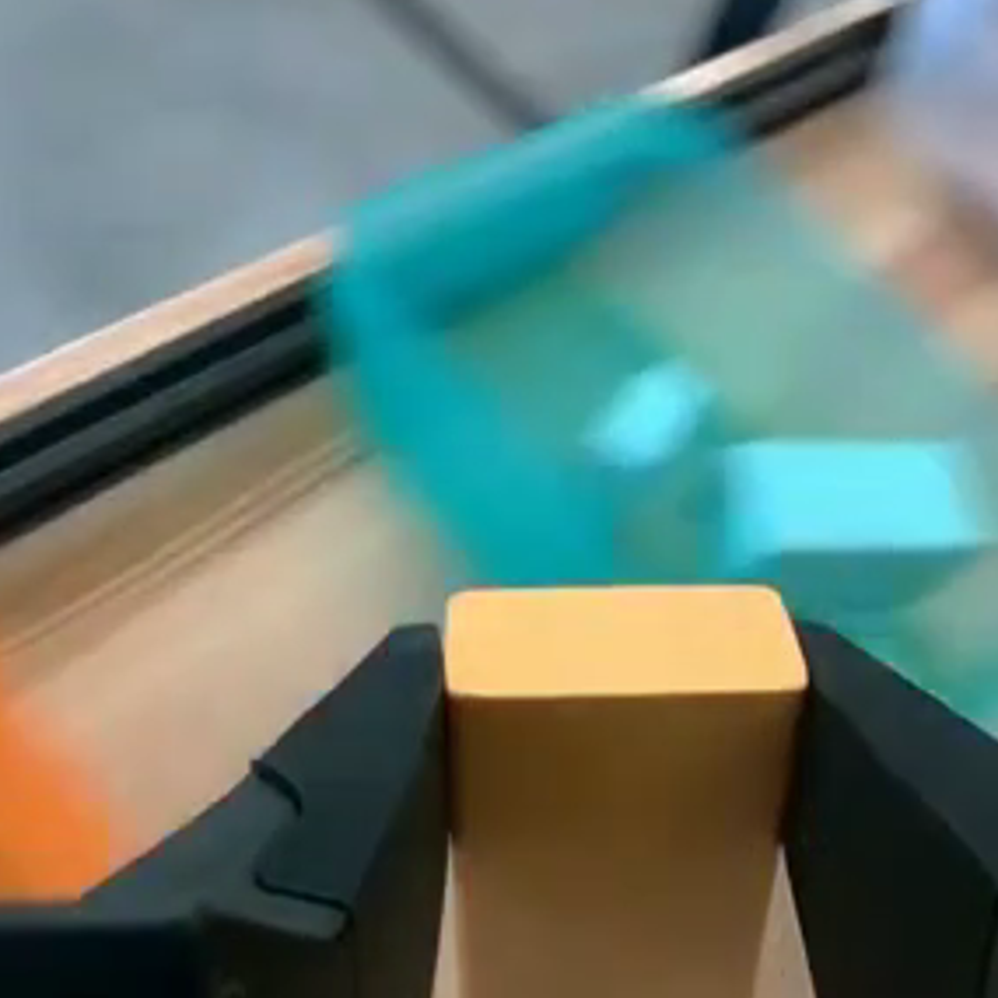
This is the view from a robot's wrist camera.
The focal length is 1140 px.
- Would you mind estimating how wide the small teal block @ (856, 520) is, in m? Roughly is fine.
- 0.04 m
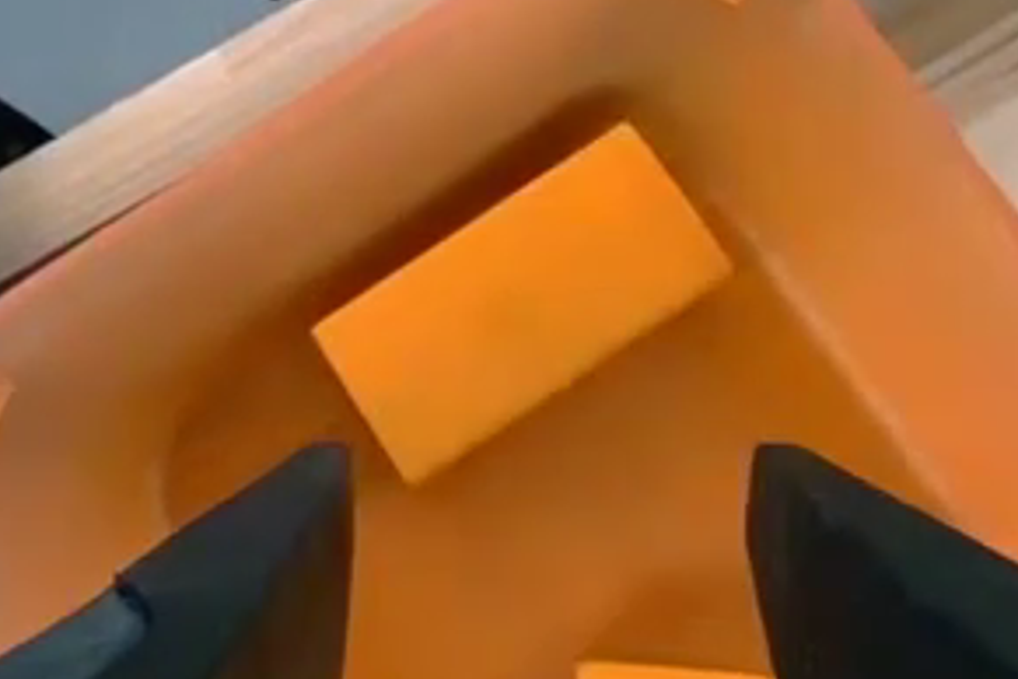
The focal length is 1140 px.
- Would you mind estimating how wide the orange block @ (585, 257) is, in m? Roughly is fine.
- 0.03 m
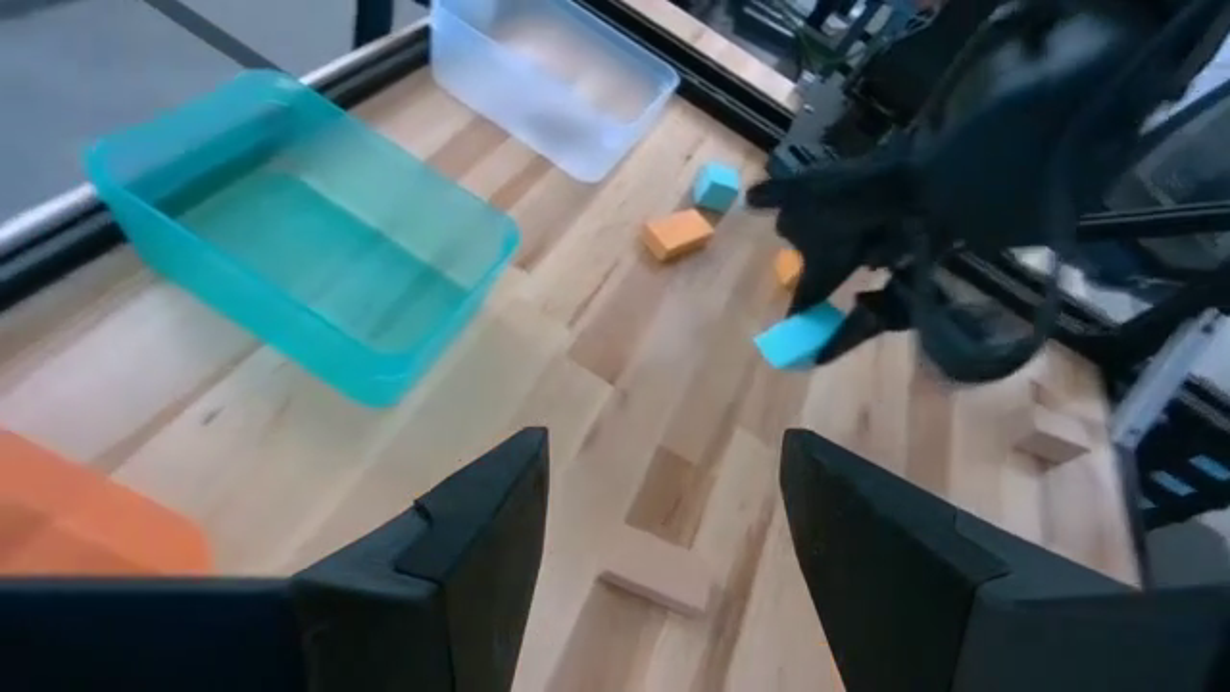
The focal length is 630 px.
- Would you mind estimating how wide the pale orange block @ (650, 568) is, in m? Roughly is fine.
- 0.03 m
